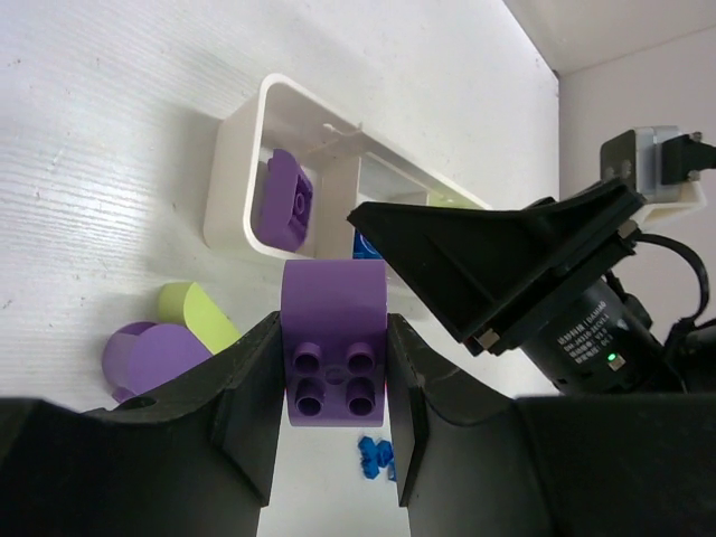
If paper is unrolled rightward across the image from beyond both, which of the yellow-green block at (185, 304) or the purple brick at (333, 301) vanishes under it first?
A) the yellow-green block
B) the purple brick

A) the yellow-green block

Which object has less sideways clearance from the picture's right border, the purple brick at (333, 301) or the yellow-green block at (185, 304)?
A) the yellow-green block
B) the purple brick

B) the purple brick

If a flash went off at the camera, which object would its light reach first, the purple brick at (333, 301) or the yellow-green block at (185, 304)?
A) the purple brick
B) the yellow-green block

A) the purple brick

